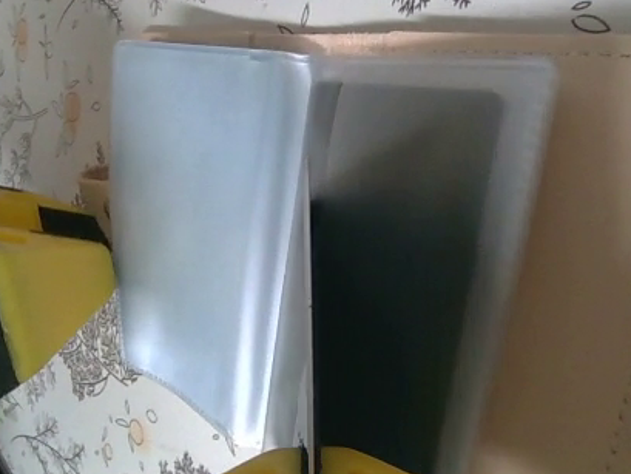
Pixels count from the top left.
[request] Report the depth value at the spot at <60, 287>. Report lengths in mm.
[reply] approx. 156 millimeters
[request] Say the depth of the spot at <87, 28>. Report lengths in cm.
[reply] approx. 21 centimeters
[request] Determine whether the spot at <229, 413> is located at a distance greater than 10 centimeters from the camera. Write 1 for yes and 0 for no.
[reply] 1
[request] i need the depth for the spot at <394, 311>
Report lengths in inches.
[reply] approx. 5 inches
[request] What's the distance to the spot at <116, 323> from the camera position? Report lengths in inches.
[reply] approx. 8 inches
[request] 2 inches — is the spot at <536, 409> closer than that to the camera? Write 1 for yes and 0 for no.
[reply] 0
